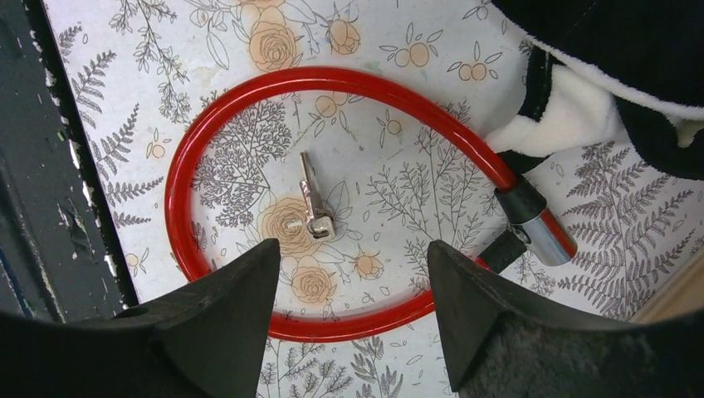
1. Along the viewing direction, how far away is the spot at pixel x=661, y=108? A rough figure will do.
roughly 16 cm
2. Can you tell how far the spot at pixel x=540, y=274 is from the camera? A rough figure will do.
roughly 25 cm
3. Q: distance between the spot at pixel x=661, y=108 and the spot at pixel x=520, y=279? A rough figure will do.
roughly 13 cm
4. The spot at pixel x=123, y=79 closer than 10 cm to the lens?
no
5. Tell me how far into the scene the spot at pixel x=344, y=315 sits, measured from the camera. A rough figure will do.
roughly 24 cm
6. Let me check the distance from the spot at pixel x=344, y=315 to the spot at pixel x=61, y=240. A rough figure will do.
roughly 18 cm
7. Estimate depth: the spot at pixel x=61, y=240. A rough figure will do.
roughly 22 cm
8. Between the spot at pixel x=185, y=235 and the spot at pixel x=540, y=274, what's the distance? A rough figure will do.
roughly 23 cm
